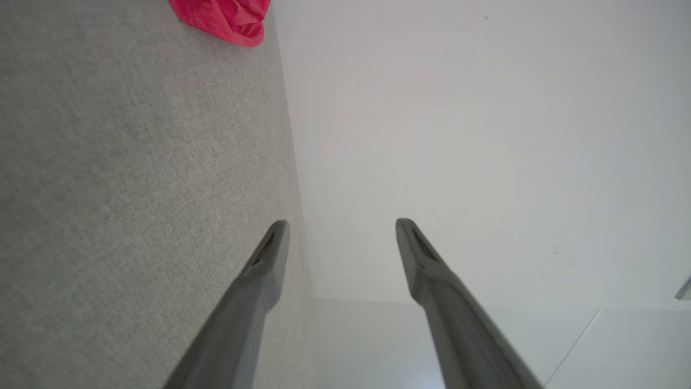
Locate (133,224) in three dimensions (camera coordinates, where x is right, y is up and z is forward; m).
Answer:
(-0.111, -0.019, 0.138)

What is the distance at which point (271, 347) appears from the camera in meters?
0.301

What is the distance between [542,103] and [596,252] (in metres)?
0.464

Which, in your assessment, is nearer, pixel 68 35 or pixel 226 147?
pixel 68 35

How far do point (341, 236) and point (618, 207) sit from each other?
2.178ft

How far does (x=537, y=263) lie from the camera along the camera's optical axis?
0.708 m

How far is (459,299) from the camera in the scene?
0.230 ft

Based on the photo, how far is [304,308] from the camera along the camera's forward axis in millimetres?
452

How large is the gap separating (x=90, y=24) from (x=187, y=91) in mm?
61

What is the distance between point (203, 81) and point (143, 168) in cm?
8.0

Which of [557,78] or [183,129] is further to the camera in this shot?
[557,78]

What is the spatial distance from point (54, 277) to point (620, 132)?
79.2cm

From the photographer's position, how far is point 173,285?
165 mm

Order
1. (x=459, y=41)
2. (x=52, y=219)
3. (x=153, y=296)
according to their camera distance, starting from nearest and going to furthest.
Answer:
(x=52, y=219) → (x=153, y=296) → (x=459, y=41)

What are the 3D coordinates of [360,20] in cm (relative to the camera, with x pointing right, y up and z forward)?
(2.9, 29.7, 47.0)

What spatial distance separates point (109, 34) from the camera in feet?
0.399

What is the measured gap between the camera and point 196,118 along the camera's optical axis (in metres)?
0.180

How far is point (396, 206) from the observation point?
0.661 m

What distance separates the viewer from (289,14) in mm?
474

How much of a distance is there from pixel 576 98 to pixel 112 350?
0.705 metres

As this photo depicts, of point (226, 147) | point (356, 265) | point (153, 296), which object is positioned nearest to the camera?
point (153, 296)

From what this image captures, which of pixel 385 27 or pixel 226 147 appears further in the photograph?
pixel 385 27

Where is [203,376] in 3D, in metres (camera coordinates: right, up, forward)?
(-0.028, -0.038, 0.052)
